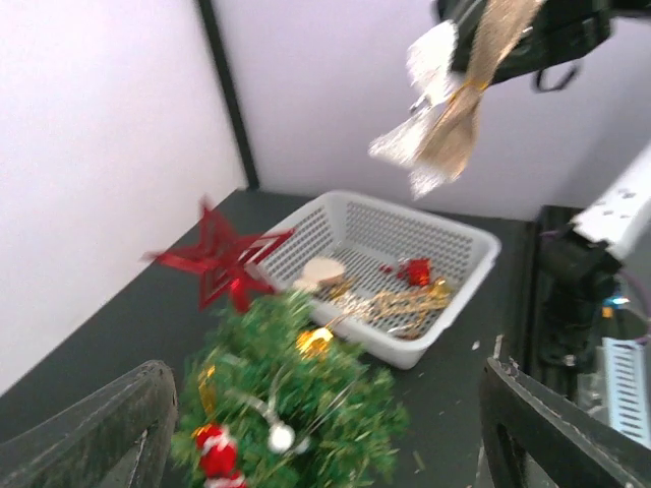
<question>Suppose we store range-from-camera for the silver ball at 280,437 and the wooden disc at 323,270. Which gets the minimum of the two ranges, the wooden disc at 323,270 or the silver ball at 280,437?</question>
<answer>the silver ball</answer>
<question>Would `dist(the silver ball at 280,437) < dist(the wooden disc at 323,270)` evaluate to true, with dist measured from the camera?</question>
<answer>yes</answer>
